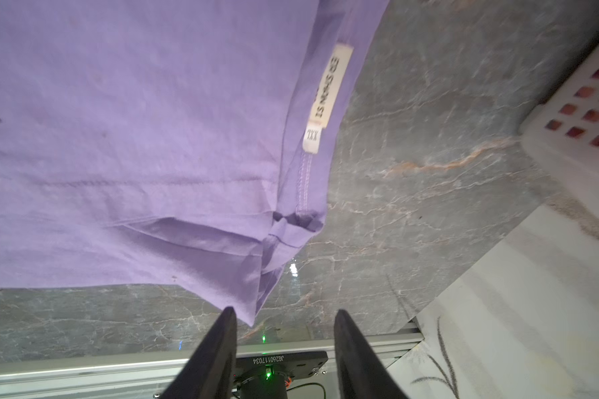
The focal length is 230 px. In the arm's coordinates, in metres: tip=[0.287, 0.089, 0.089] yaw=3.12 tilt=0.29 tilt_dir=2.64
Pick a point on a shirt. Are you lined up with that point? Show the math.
Shirt: pixel (132, 138)
Where the gripper would land: (255, 205)
Error right in the image: about -0.060 m
Error up in the image: about 0.053 m
Image right, in the arm's axes = (cos(yaw), sin(yaw)) = (cos(3.12), sin(3.12)) = (-1.000, 0.022)
Image up, in the arm's axes = (-sin(yaw), cos(yaw)) = (-0.022, -1.000)
Move = error right * image right + error up * image up = -0.060 * (-1.000, 0.022) + 0.053 * (-0.022, -1.000) = (0.059, -0.054) m
New position = tip + move = (0.287, 0.089) + (0.059, -0.054) = (0.346, 0.035) m
Length of the move = sqrt(0.059^2 + (-0.054)^2) = 0.080 m
Lined up (within 0.02 m)? 0.080 >= 0.02, so no
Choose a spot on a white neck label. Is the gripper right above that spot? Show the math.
White neck label: pixel (327, 90)
Where the gripper would land: (255, 205)
Error right in the image: about 0.045 m
Error up in the image: about 0.069 m
Image right, in the arm's axes = (cos(yaw), sin(yaw)) = (cos(3.12), sin(3.12)) = (-1.000, 0.022)
Image up, in the arm's axes = (-sin(yaw), cos(yaw)) = (-0.022, -1.000)
Move = error right * image right + error up * image up = 0.045 * (-1.000, 0.022) + 0.069 * (-0.022, -1.000) = (-0.047, -0.068) m
New position = tip + move = (0.287, 0.089) + (-0.047, -0.068) = (0.240, 0.021) m
Length of the move = sqrt((-0.047)^2 + (-0.068)^2) = 0.083 m
Lined up (within 0.02 m)? 0.083 >= 0.02, so no
